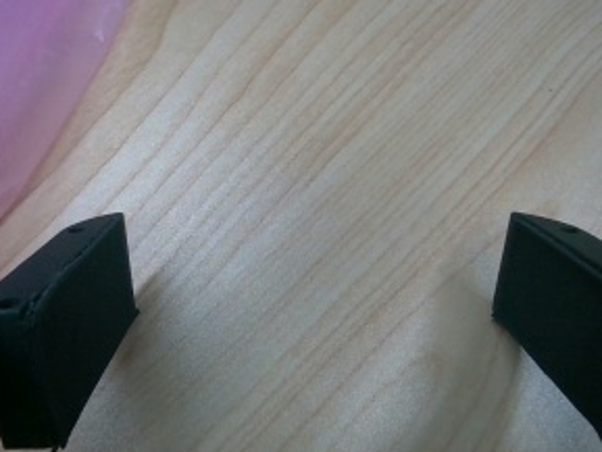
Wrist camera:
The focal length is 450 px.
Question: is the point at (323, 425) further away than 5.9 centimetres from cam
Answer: Yes.

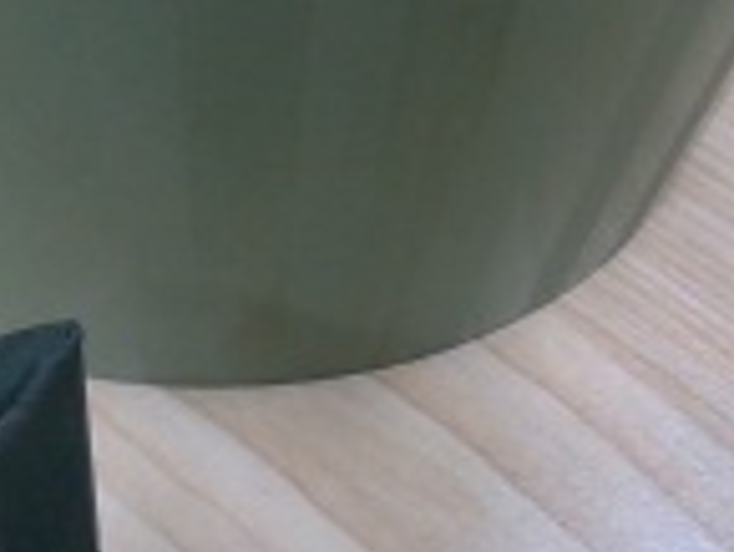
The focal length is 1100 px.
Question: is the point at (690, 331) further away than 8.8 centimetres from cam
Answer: Yes.

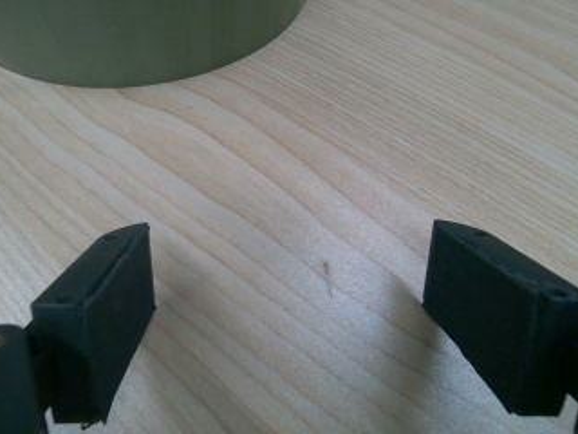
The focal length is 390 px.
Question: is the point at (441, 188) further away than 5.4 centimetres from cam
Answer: Yes.

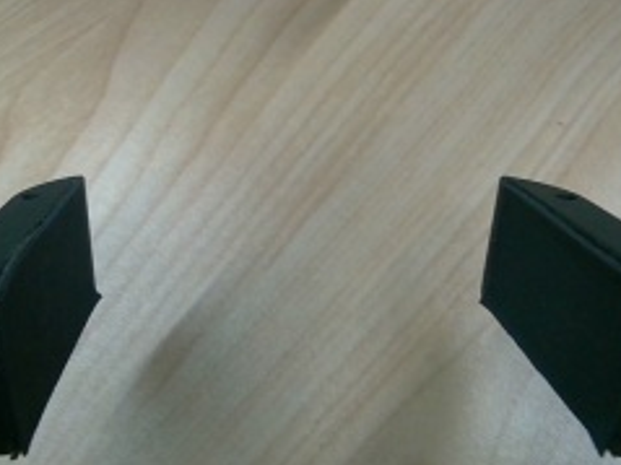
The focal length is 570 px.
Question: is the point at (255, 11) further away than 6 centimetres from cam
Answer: Yes.

